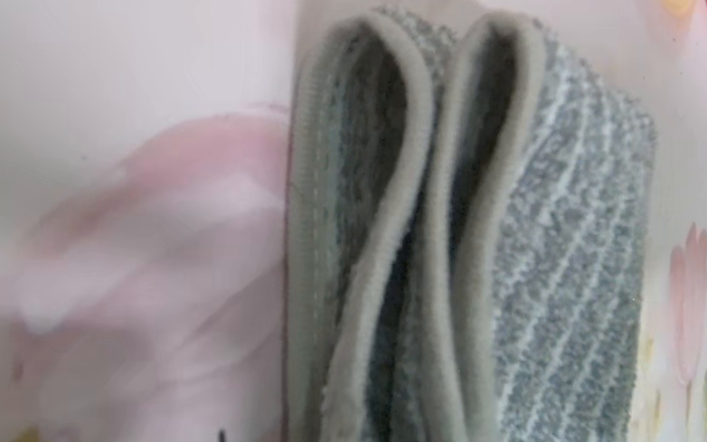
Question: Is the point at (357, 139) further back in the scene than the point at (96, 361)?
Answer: yes

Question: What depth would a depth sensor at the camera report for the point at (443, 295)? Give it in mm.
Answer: 112

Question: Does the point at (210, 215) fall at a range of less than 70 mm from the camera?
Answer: no

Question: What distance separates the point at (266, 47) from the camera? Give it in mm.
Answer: 120

